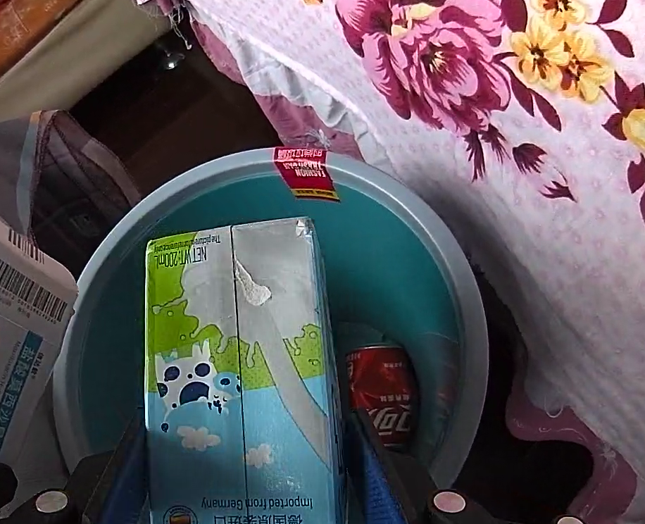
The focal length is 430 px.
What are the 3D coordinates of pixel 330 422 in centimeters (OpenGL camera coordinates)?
(0.3, -3.8, -9.7)

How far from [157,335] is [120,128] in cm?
110.3

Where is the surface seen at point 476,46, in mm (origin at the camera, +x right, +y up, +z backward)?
(73, 98, -171)

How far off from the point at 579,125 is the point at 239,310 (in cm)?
14.9

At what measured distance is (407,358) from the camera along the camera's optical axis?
38.2 centimetres

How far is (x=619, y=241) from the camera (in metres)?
0.153

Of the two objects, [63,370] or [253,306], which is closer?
[253,306]

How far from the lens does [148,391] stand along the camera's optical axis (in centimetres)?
10.2

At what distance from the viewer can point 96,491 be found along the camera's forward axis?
7.0 cm

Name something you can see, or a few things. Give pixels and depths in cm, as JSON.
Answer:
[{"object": "red can", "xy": [383, 397], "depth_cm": 37.3}, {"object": "milk carton", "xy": [246, 436], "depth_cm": 9.7}, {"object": "teal bin", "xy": [460, 309], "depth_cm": 18.8}]

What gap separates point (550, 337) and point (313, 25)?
0.254m

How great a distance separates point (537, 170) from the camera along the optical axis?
0.611ft

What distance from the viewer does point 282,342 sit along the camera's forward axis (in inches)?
4.13

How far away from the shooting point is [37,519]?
0.182ft

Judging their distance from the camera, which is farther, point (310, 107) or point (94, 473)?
point (310, 107)

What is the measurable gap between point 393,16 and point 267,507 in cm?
22.6

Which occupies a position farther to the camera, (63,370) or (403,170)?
(403,170)

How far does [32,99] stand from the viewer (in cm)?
79.8
